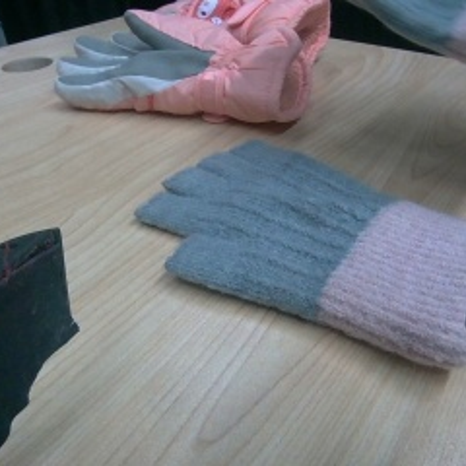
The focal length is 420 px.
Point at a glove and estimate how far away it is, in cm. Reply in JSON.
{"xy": [181, 72], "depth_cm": 29.7}
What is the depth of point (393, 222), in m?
0.182
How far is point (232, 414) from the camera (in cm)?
13.4
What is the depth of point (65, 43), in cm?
48.6
